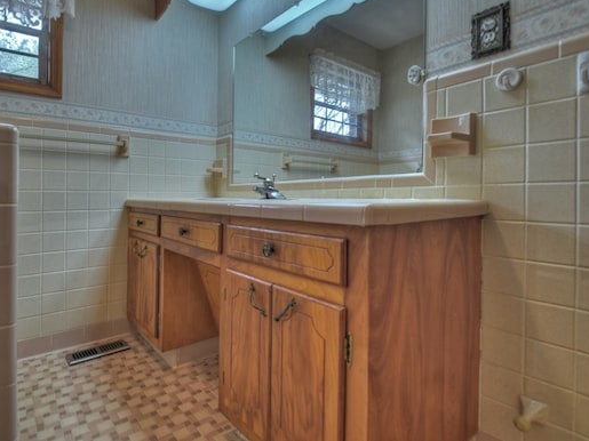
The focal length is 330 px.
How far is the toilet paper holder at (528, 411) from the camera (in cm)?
93.1
